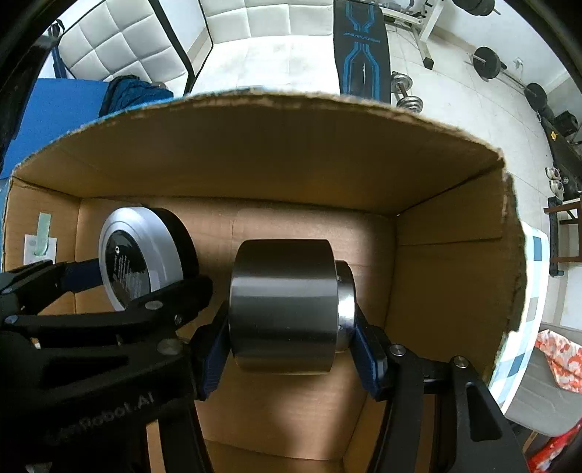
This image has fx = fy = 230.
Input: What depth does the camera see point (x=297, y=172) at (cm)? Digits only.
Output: 10.5
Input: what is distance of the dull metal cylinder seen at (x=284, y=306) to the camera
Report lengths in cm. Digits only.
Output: 8.3
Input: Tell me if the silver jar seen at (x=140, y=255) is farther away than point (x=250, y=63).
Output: Nope.
